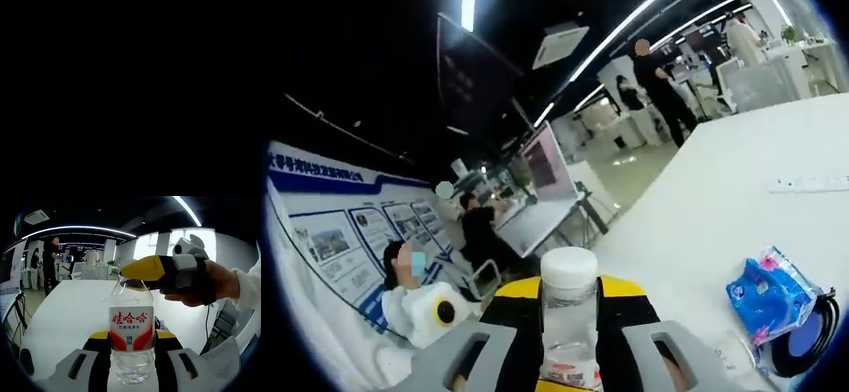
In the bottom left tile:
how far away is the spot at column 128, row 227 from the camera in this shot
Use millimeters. 3349 mm, roughly.
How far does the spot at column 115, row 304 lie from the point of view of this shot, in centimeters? About 9 cm.
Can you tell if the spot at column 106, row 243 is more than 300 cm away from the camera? yes
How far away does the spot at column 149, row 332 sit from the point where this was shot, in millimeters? Estimated at 89 mm.
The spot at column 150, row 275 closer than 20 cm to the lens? yes
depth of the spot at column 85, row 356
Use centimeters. Maybe 5 cm.
